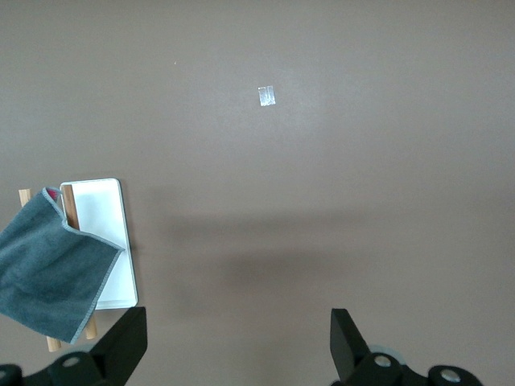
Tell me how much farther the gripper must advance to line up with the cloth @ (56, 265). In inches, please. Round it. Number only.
11
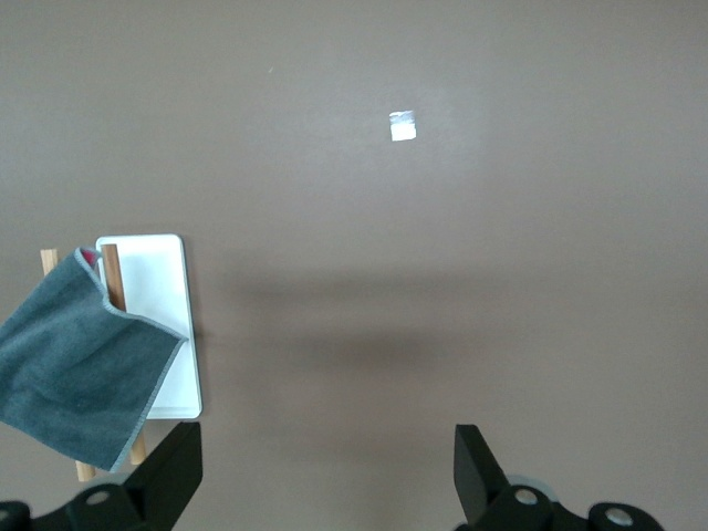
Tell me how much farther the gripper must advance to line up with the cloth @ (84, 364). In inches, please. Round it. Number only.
10
